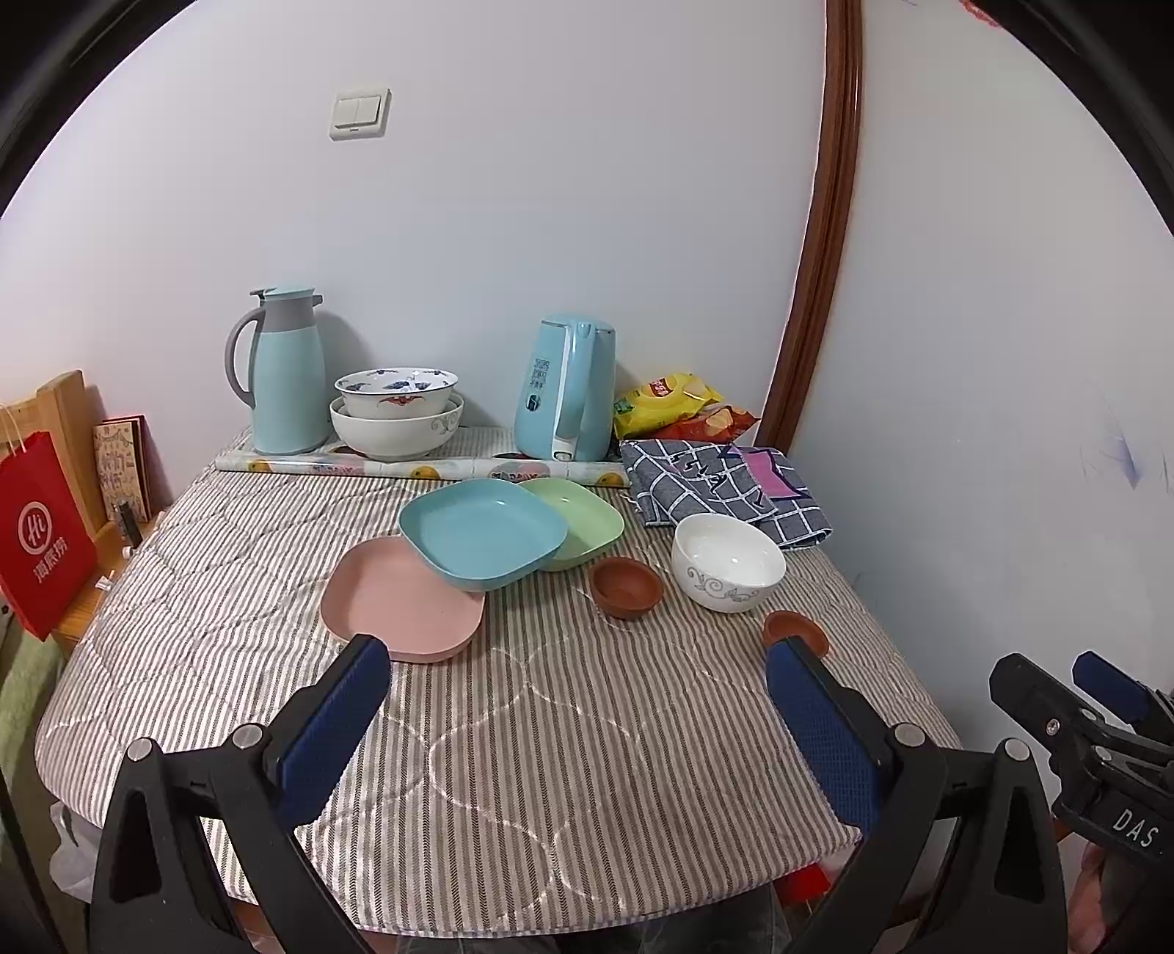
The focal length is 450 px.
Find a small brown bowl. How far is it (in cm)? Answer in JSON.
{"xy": [628, 588], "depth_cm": 43.5}
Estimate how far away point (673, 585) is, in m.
0.47
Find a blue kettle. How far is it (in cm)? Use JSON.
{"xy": [566, 390], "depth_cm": 52.8}
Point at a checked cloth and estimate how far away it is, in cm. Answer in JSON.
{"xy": [727, 492], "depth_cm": 58.0}
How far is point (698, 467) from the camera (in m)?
0.59
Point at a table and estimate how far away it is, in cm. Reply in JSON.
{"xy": [514, 734], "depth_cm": 29.3}
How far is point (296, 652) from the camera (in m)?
0.31
